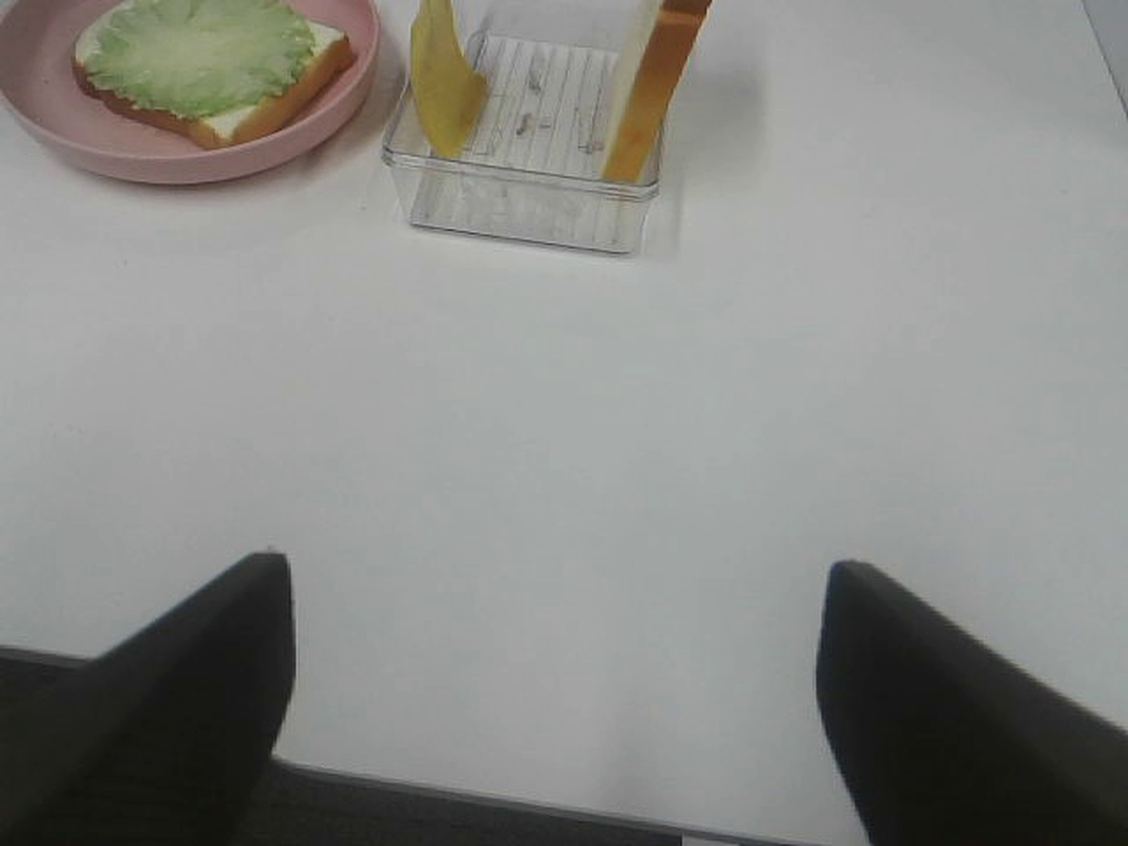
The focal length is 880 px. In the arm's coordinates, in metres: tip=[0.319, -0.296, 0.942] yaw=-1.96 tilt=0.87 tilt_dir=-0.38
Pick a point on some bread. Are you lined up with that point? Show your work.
Bread: pixel (244, 124)
Spot straight below the gripper: (550, 779)
Offset right in the picture ≈ -0.159 m
Offset up in the picture ≈ 0.310 m
Picture right, in the arm's axes = (cos(yaw), sin(yaw)) = (cos(-1.96), sin(-1.96)) = (-0.379, -0.925)
Picture up, in the arm's axes = (-sin(yaw), cos(yaw)) = (0.925, -0.379)
Move = offset right × picture right + offset up × picture up = -0.159 × (-0.379, -0.925) + 0.310 × (0.925, -0.379) = (0.347, 0.030) m
New position = tip + move = (0.319, -0.296) + (0.347, 0.030) = (0.666, -0.266) m
Length of the move = √(0.347² + 0.030²) = 0.348 m
Lined up (within 0.02 m)? 0.348 ≥ 0.02, so no
